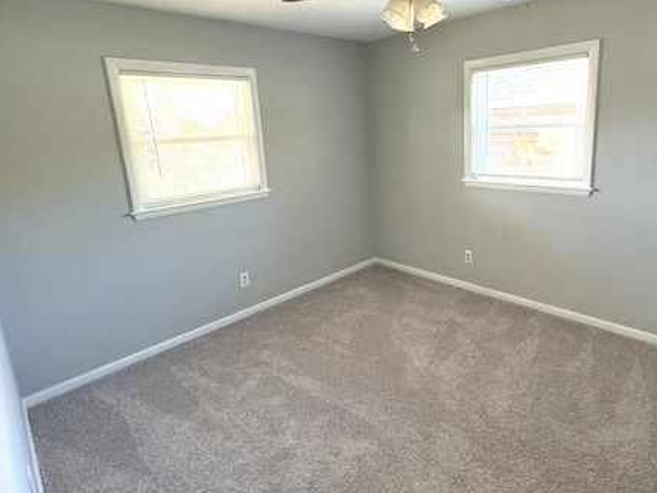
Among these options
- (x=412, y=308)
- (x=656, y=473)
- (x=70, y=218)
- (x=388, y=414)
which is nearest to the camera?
(x=656, y=473)

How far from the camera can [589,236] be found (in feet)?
8.77

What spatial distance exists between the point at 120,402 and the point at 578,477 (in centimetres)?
251

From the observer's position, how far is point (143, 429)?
2.43 metres

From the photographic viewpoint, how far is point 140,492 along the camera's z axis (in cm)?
205

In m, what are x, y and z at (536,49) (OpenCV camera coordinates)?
(1.53, -1.45, 2.59)

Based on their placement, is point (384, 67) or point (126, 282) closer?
point (126, 282)

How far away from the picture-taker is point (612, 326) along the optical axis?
107 inches

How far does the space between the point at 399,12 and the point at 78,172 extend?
2176 mm

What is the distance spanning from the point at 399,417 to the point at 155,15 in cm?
298

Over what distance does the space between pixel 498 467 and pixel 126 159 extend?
2815 mm

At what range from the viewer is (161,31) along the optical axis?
9.02 ft

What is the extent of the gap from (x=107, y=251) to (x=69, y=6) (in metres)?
1.51

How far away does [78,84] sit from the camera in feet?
8.36

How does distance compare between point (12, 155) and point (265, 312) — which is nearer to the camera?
point (12, 155)

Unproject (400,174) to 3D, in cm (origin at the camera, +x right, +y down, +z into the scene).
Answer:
(76, -75, 391)

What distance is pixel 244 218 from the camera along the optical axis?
11.3 feet

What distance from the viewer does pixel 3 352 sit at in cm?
215

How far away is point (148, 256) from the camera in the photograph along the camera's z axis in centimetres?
304

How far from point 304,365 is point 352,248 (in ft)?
5.71

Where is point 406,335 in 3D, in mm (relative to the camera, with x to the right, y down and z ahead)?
(615, 651, 3001)

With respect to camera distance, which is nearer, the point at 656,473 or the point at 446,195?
the point at 656,473

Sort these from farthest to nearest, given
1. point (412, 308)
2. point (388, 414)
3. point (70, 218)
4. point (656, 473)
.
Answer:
1. point (412, 308)
2. point (70, 218)
3. point (388, 414)
4. point (656, 473)
